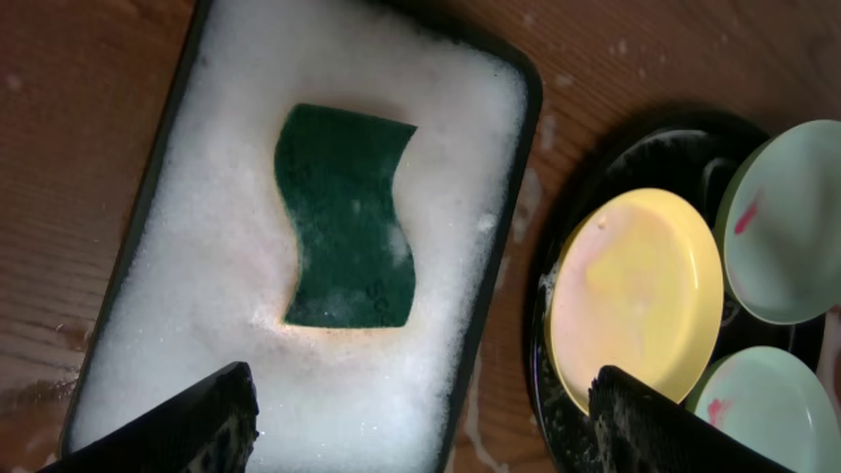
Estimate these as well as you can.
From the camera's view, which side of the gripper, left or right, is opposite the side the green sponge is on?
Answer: Right.
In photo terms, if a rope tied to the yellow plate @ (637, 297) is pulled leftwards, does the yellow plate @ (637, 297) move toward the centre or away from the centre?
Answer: Toward the centre.
